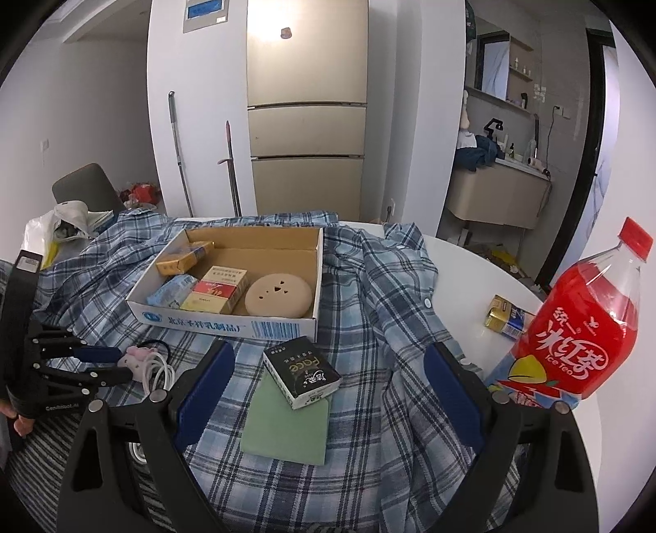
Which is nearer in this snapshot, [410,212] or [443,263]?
[443,263]

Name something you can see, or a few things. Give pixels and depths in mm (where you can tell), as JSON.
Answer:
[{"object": "white table", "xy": [463, 262], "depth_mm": 399}, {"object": "toy", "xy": [133, 355], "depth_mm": 196}, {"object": "small gold box", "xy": [506, 317], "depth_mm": 261}, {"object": "green sheet", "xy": [287, 426], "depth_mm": 182}, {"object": "black box", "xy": [301, 370], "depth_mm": 207}, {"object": "red iced tea bottle", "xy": [581, 324]}]

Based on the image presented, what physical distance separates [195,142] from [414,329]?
70.72 inches

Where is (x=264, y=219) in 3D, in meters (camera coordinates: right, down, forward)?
(-0.127, -0.109, 0.494)

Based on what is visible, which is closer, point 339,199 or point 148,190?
point 339,199

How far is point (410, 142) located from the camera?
1.12 m

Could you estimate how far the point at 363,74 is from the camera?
0.81 m

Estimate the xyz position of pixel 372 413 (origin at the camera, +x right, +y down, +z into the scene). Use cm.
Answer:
(4.1, 12.5, 19.8)

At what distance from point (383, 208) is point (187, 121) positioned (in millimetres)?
1518

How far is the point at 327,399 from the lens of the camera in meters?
0.21

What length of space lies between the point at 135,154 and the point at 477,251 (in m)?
3.98

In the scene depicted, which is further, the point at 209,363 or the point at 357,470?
the point at 357,470

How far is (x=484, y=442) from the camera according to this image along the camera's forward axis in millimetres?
51

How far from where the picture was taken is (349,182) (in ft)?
3.70

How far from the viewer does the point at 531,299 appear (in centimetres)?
32.2

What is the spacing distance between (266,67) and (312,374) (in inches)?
45.14

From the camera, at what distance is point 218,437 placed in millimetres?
171

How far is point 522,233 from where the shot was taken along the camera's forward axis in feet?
5.30
